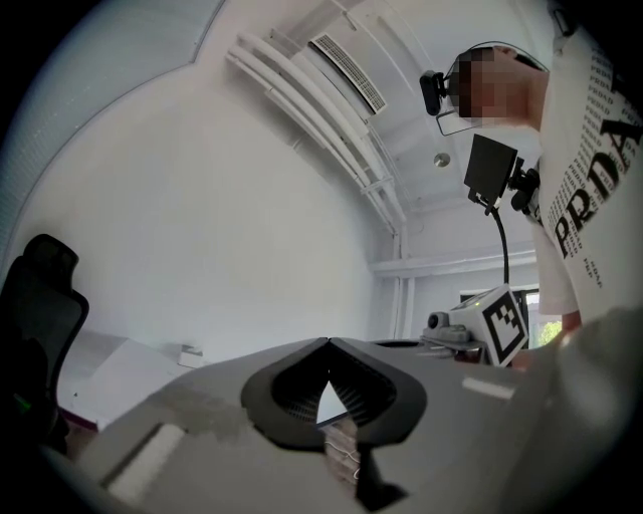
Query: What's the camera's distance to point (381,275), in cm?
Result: 215 centimetres
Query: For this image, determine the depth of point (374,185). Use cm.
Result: 170 centimetres
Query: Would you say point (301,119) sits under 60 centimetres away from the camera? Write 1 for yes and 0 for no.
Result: 0
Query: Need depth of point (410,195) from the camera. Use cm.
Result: 226 centimetres
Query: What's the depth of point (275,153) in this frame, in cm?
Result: 124 centimetres
